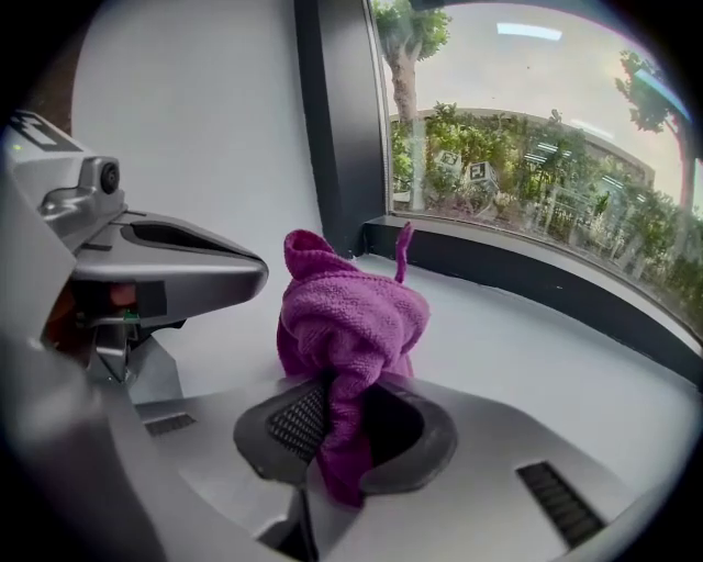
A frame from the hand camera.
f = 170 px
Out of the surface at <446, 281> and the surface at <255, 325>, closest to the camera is the surface at <255, 325>.
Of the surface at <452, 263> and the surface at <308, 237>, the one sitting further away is the surface at <452, 263>.
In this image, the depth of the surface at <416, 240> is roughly 21.1 cm.
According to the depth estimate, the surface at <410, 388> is 7.1 cm from the camera.
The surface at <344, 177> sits 19.0 cm from the camera.
